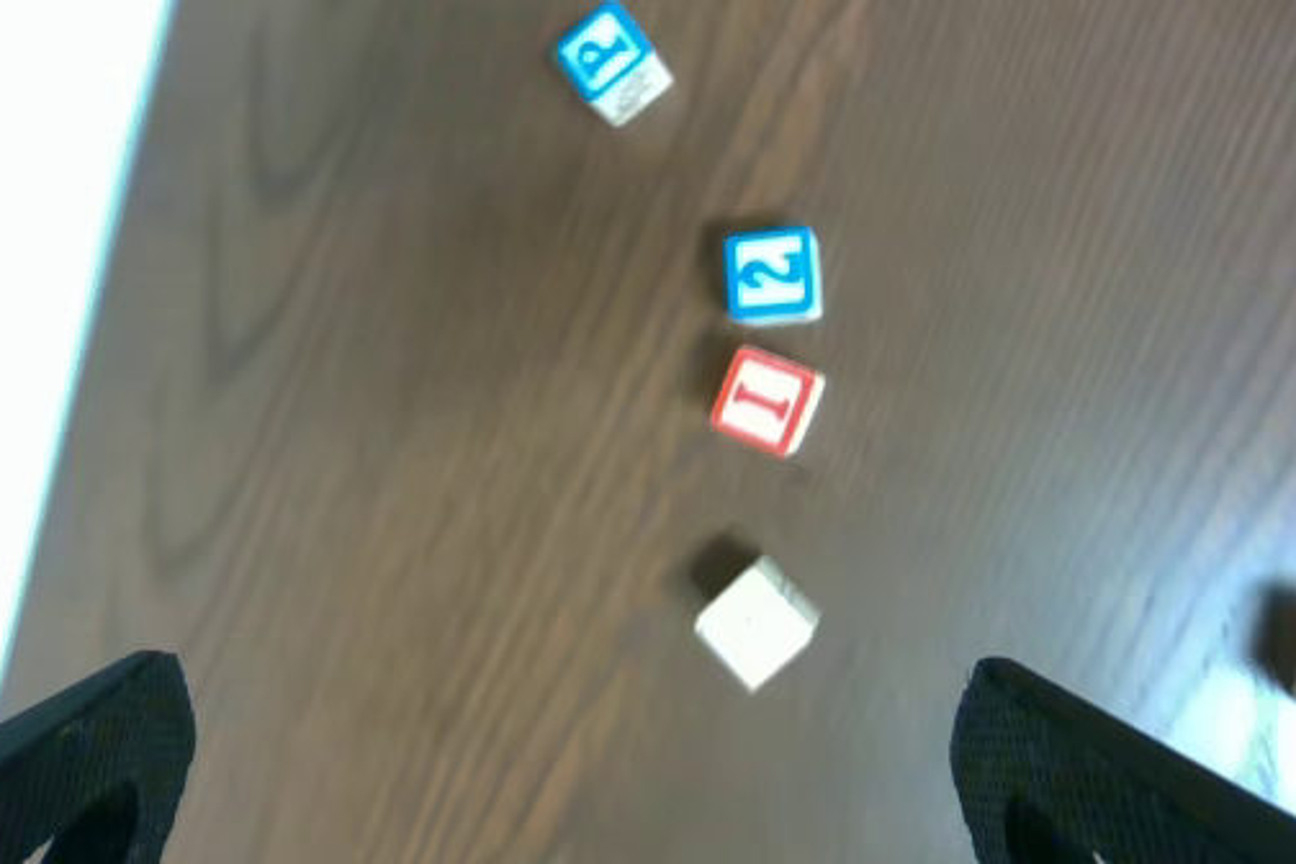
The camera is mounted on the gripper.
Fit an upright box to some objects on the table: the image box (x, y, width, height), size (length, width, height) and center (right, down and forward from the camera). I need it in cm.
white cube: [694, 555, 126, 137]; [3.4, 3.2, 3.0]; [4.1, 6.8, 31.4] cm
blue number cube: [555, 0, 116, 126]; [3.2, 3.1, 3.1]; [-1.1, -14.3, 32.5] cm

